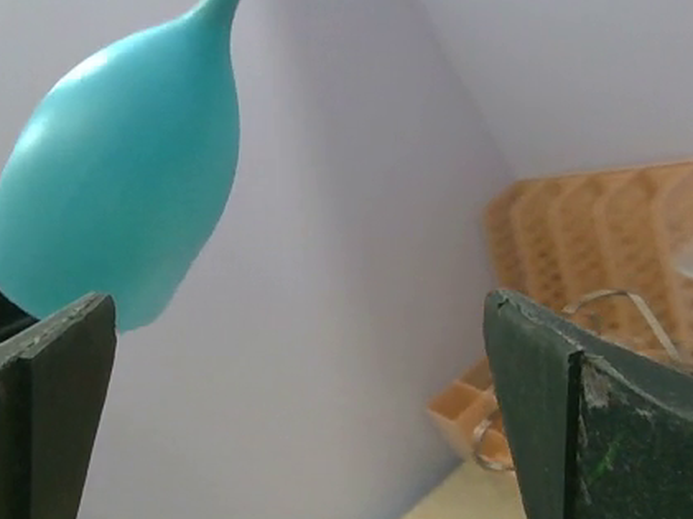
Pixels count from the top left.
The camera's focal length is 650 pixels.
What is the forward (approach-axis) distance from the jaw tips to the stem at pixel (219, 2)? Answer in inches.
around 3.8 inches
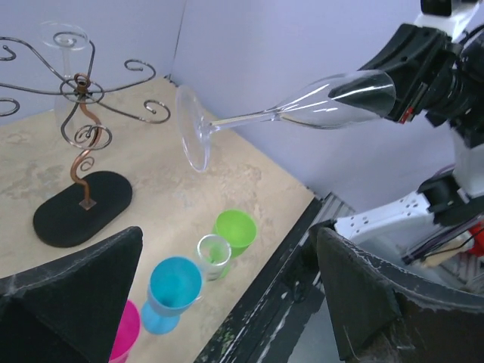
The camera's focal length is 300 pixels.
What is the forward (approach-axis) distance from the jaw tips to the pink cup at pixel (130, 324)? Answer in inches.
around 1.9 inches
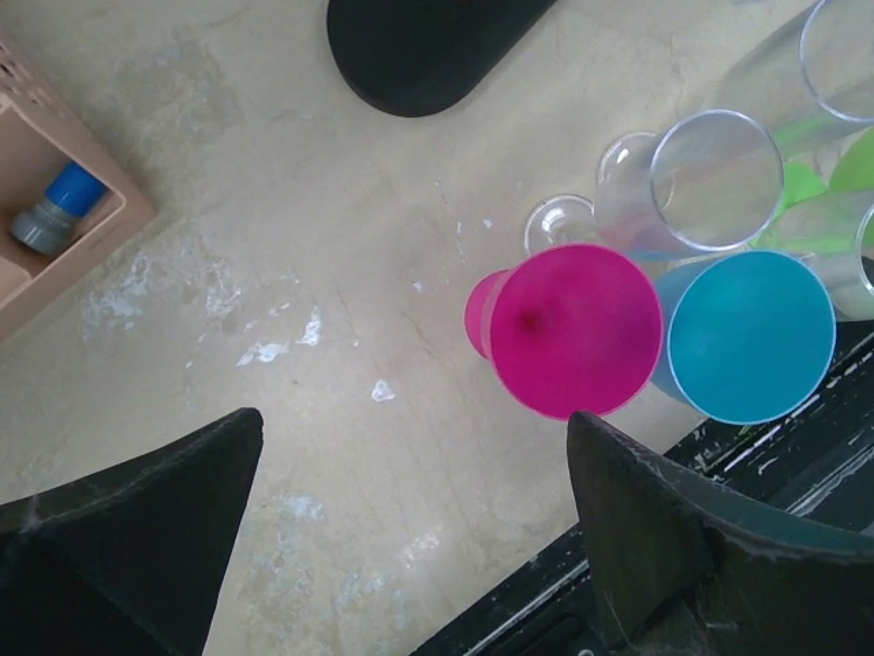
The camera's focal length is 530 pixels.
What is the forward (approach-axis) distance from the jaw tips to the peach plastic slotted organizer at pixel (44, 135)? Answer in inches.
around 8.5 inches
